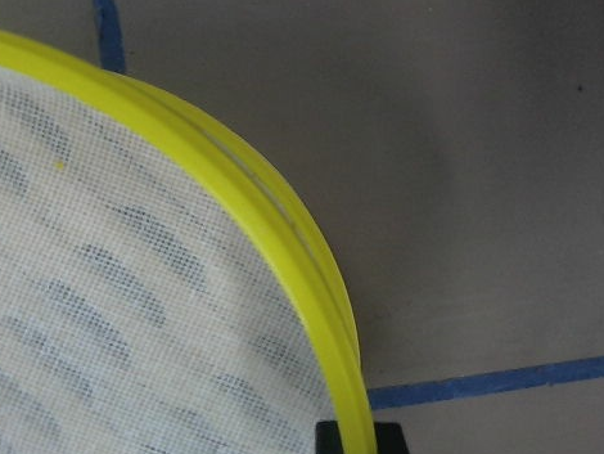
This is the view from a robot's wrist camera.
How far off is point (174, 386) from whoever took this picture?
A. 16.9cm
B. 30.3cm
A
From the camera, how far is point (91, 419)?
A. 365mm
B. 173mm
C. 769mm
B
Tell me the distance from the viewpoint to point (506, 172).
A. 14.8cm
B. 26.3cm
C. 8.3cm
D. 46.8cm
B
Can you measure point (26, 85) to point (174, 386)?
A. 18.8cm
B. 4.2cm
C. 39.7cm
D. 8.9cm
D
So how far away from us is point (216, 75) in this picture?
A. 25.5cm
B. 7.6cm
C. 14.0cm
A
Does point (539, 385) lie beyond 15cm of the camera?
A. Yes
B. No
A
